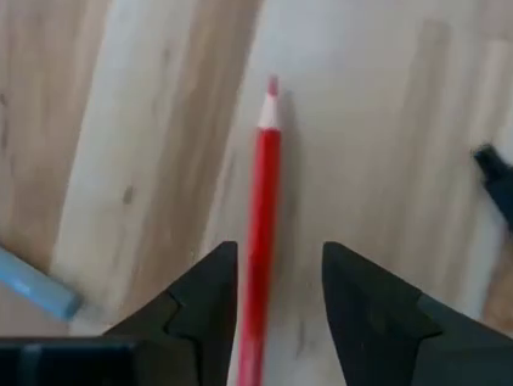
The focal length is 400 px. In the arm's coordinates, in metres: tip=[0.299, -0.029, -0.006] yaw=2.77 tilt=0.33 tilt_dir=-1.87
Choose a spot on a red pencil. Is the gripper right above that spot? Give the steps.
Red pencil: at (266, 202)
Spot straight below the gripper: (285, 256)
Offset right in the image ≈ -0.006 m
Offset up in the image ≈ 0.017 m
Image right, in the arm's axes = (cos(yaw), sin(yaw)) = (cos(2.77), sin(2.77)) = (-0.932, 0.363)
Image up, in the arm's axes = (-sin(yaw), cos(yaw)) = (-0.363, -0.932)
Move = offset right × image right + offset up × image up = -0.006 × (-0.932, 0.363) + 0.017 × (-0.363, -0.932) = (-0.001, -0.018) m
Target = tip + move = (0.299, -0.029) + (-0.001, -0.018) = (0.298, -0.047) m
Length of the move = √((-0.001)² + (-0.018)²) = 0.018 m
Lined up (within 0.02 m)? 0.018 < 0.02, so yes
